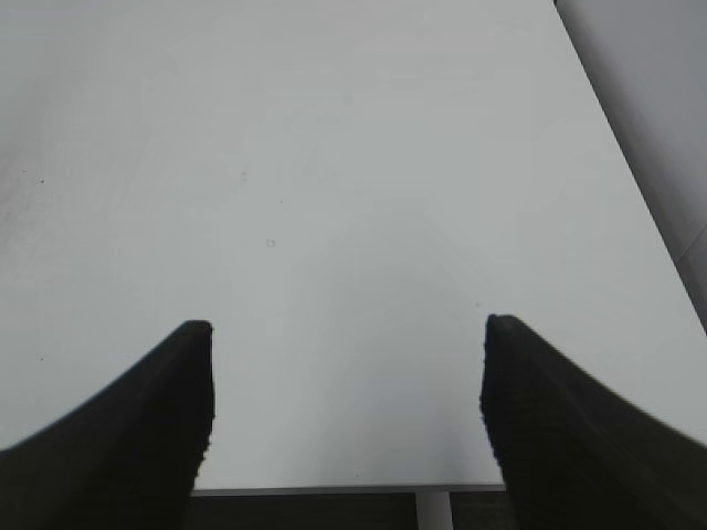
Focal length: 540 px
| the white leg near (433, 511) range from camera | 358 millimeters |
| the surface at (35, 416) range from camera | 362 millimeters |
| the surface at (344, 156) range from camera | 518 millimeters |
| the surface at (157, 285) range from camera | 429 millimeters |
